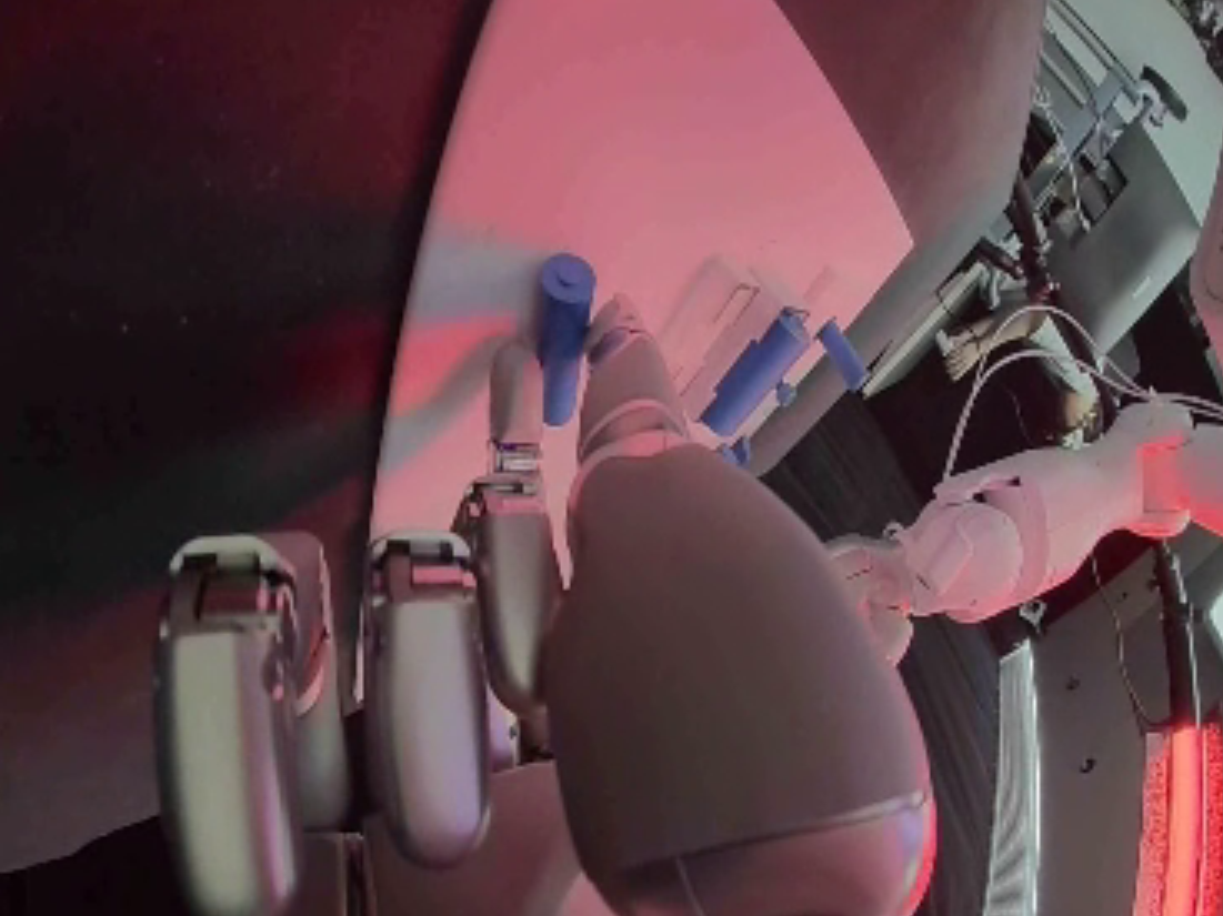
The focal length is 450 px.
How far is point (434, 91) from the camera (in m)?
0.07
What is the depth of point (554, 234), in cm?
10.6
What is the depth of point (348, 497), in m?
0.13
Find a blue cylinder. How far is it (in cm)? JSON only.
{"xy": [784, 344], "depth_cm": 18.3}
